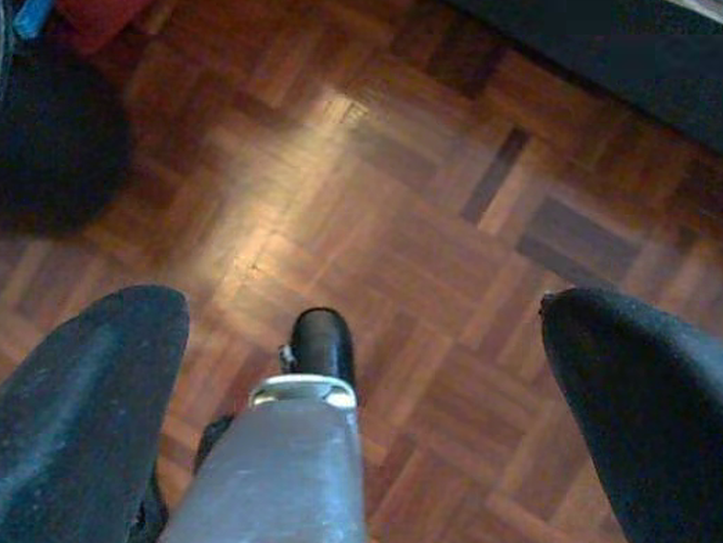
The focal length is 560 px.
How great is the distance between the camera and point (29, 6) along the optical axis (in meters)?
0.425

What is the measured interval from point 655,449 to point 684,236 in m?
0.680

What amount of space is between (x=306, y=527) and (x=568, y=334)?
106 mm

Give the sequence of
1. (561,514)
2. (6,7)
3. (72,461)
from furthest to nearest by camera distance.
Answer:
(561,514) > (6,7) > (72,461)

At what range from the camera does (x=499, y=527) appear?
65.8 cm

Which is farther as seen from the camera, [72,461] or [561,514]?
[561,514]

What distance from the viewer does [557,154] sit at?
66.1cm

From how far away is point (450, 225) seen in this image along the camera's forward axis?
661mm

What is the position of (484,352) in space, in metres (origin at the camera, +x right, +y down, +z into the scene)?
(0.144, 0.096, 0.660)

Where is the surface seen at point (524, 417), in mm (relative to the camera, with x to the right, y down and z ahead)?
(190, 172, 657)

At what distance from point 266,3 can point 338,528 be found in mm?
644

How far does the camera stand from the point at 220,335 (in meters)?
0.663

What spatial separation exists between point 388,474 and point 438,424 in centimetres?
8.4

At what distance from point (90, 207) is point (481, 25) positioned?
512 millimetres

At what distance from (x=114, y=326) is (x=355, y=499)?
13.8 centimetres

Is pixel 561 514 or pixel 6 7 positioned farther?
pixel 561 514

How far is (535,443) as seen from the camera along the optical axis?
2.156 feet

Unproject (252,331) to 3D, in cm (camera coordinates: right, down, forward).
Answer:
(-13.1, 7.2, 66.0)

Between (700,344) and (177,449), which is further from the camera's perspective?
(177,449)

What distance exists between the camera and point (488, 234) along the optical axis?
661 mm

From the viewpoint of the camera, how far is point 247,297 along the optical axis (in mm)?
661

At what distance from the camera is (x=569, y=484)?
656mm

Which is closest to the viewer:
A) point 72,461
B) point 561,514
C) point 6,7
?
point 72,461
